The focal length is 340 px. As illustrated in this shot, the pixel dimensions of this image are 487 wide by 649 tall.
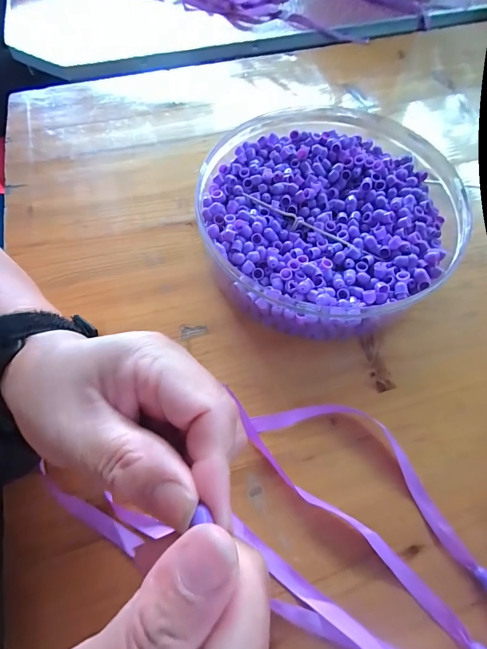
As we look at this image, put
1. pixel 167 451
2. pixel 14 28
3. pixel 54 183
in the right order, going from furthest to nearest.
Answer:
pixel 14 28, pixel 54 183, pixel 167 451

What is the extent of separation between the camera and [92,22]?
21.95 inches

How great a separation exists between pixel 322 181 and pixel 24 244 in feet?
0.858

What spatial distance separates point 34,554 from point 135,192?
0.957 feet

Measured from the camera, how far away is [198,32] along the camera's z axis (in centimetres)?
50.3

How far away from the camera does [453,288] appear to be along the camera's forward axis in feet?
0.915

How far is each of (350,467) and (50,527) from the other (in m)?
0.189

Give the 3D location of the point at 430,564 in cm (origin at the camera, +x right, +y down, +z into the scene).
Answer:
(11.0, 14.2, 19.8)

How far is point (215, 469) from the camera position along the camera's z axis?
0.372 feet

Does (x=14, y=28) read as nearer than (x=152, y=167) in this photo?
No

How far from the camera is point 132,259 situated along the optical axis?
289 millimetres

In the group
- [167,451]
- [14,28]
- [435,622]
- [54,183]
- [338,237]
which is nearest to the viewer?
[167,451]

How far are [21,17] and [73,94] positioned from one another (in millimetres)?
321

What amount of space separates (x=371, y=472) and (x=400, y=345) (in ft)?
0.315

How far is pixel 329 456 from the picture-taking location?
223mm

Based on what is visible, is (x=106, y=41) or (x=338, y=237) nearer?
(x=338, y=237)

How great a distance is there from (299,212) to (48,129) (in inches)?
11.70

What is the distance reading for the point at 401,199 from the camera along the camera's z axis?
0.265 m

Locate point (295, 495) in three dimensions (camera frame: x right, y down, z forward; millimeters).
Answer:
(33, 108, 212)

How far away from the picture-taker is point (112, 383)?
0.126 m

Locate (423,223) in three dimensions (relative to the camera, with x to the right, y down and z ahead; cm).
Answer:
(14.0, -7.8, 26.1)

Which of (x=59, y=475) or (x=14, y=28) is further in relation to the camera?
(x=14, y=28)

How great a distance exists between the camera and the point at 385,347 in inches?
10.05
